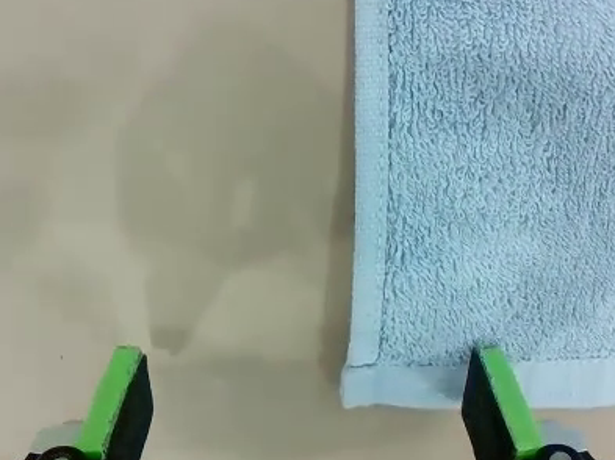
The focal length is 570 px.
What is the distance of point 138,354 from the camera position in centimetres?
12.3

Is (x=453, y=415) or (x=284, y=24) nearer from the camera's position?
(x=284, y=24)

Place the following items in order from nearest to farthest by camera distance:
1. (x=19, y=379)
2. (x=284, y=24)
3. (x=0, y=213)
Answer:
(x=284, y=24) < (x=0, y=213) < (x=19, y=379)

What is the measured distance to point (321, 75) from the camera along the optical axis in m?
0.122

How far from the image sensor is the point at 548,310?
142 mm

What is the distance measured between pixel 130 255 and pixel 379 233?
0.064 meters

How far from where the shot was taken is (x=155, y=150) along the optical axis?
13.1cm

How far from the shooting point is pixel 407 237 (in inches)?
5.32

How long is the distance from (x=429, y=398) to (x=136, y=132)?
10.6cm

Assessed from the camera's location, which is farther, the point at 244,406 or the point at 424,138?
the point at 244,406

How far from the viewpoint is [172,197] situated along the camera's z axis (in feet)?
0.443

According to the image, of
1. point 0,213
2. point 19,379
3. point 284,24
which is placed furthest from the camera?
point 19,379

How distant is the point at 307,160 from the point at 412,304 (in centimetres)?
4.5

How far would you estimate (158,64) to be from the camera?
0.403 ft

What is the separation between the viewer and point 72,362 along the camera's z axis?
157 millimetres

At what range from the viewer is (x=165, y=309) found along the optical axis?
14.7 cm

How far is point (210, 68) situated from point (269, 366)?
8.1 cm

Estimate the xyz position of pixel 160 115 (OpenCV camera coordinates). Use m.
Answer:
(-0.034, -0.027, 0.127)

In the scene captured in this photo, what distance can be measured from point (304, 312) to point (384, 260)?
0.082ft

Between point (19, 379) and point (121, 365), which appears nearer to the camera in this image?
point (121, 365)

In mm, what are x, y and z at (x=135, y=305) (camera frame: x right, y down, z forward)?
(-46, 21, 148)

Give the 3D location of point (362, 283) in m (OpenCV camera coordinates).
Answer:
(0.014, 0.013, 0.141)

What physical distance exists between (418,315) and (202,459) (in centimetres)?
8.4
